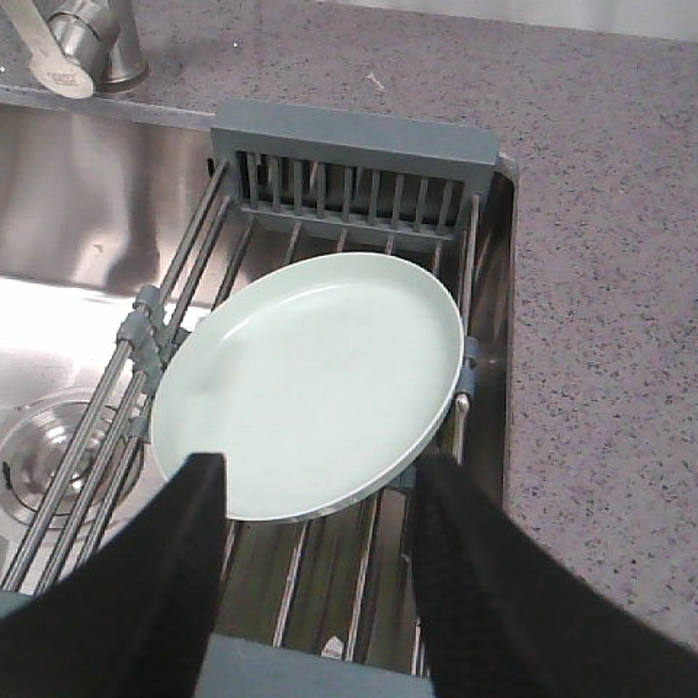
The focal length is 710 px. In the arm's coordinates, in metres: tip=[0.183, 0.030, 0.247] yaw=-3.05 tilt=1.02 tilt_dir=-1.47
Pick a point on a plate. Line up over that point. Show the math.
Plate: pixel (313, 384)
Going straight down, the gripper lands at: (319, 689)
Offset right in the picture ≈ -0.005 m
Offset up in the picture ≈ 0.156 m
Picture right, in the arm's axes = (cos(yaw), sin(yaw)) = (cos(-3.05), sin(-3.05)) = (-0.996, -0.091)
Picture up, in the arm's axes = (-sin(yaw), cos(yaw)) = (0.091, -0.996)
Move = offset right * picture right + offset up * picture up = -0.005 * (-0.996, -0.091) + 0.156 * (0.091, -0.996) = (0.019, -0.155) m
New position = tip + move = (0.183, 0.030) + (0.019, -0.155) = (0.202, -0.125) m
Length of the move = sqrt(0.019^2 + (-0.155)^2) = 0.156 m
Lined up before the move (within 0.02 m)? 0.156 >= 0.02, so no
